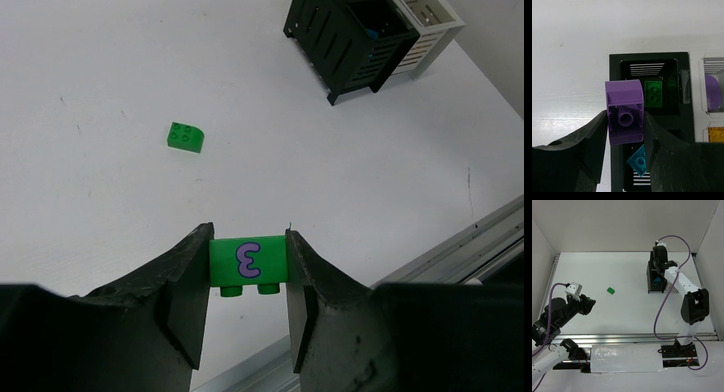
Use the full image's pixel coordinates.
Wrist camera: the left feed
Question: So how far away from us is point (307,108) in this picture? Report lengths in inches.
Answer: about 21.6 inches

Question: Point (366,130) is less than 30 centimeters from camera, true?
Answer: no

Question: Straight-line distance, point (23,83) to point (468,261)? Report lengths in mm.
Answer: about 723 millimeters

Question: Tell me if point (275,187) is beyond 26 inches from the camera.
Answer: no

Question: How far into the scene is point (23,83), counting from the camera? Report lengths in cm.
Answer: about 45.7 centimeters

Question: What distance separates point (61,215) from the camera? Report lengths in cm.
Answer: about 39.8 centimeters

